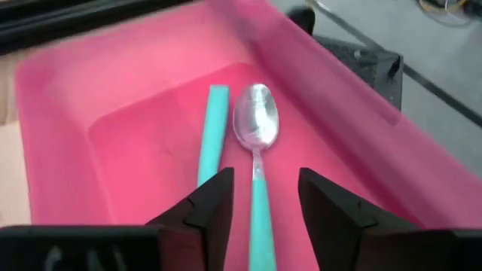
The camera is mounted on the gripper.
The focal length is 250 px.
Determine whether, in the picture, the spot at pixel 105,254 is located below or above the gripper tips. below
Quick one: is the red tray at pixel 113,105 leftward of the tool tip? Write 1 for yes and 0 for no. 1
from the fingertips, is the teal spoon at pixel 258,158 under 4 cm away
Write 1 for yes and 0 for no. 0
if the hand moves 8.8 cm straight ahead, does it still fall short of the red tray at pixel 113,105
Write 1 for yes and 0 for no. 1
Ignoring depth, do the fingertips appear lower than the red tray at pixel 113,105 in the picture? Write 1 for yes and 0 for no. 1
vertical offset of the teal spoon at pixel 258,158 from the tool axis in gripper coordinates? down: 2.7 cm
